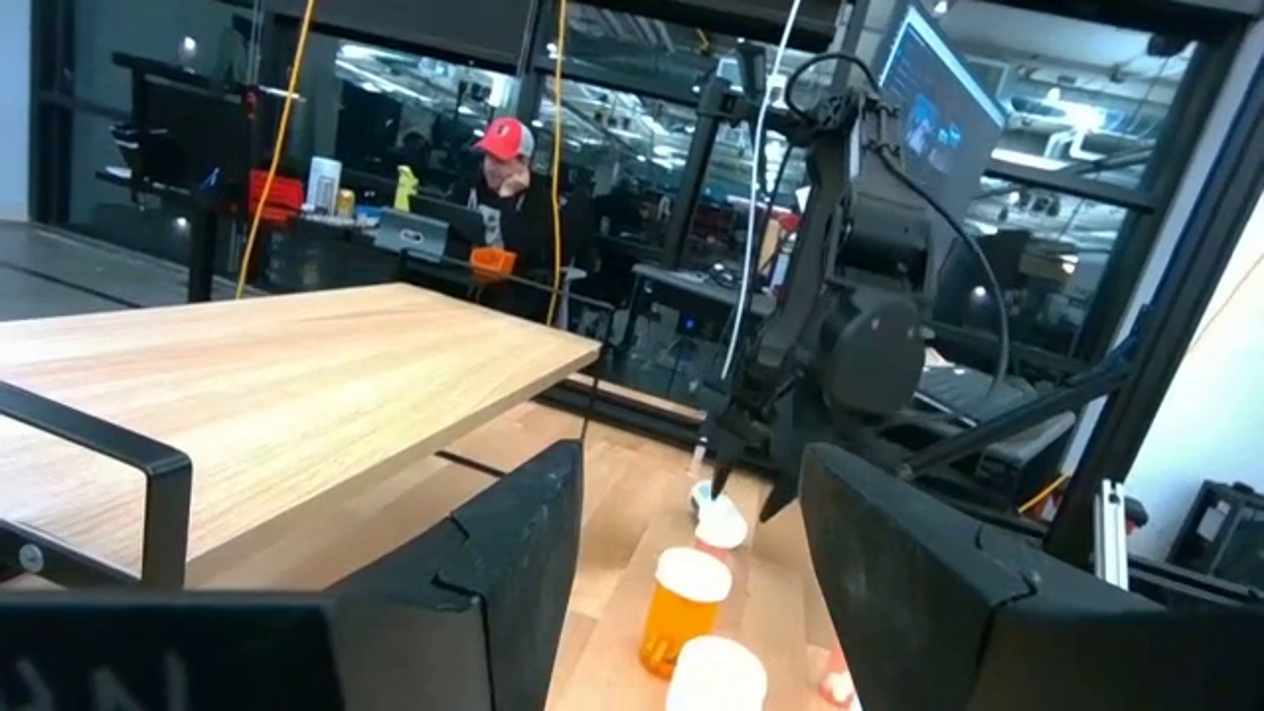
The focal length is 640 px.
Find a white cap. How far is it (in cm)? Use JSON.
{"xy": [721, 674], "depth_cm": 27.7}
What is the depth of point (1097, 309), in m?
3.07
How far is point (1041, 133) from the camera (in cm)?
298.6
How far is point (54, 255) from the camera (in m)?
3.01
